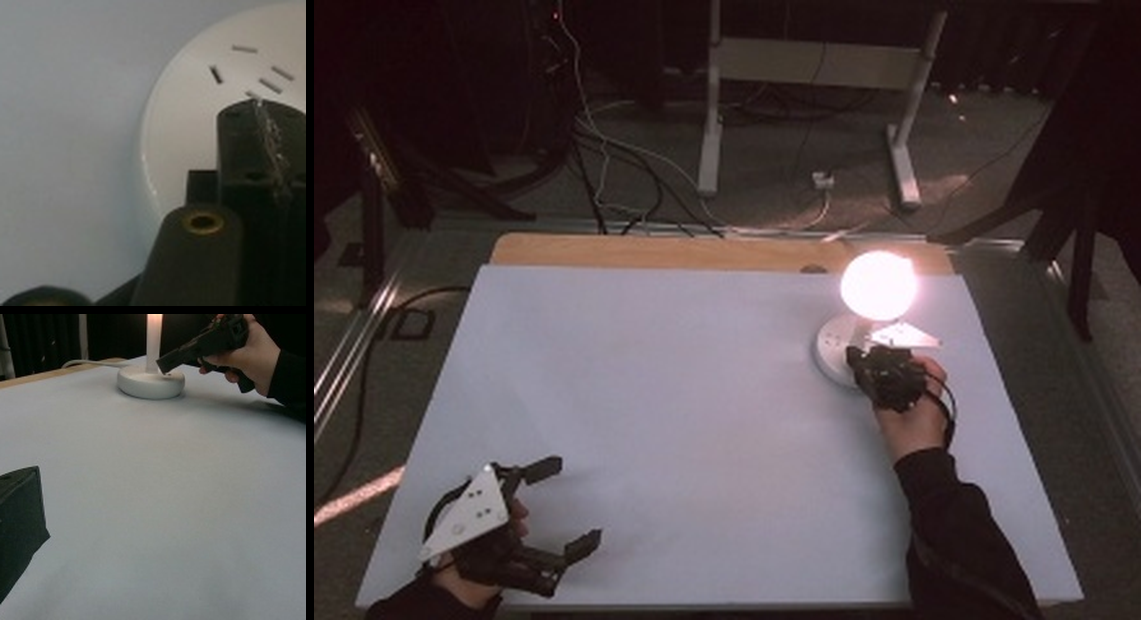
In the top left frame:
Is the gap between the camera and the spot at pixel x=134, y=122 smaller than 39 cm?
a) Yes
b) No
a
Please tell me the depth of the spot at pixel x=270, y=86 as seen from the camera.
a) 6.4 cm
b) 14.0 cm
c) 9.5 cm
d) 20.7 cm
b
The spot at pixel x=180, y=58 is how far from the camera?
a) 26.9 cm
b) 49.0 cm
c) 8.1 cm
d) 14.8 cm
d
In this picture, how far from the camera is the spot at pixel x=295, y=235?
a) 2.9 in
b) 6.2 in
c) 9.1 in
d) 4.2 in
a
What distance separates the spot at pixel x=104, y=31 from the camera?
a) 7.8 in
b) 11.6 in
a
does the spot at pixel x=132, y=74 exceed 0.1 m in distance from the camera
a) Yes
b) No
a
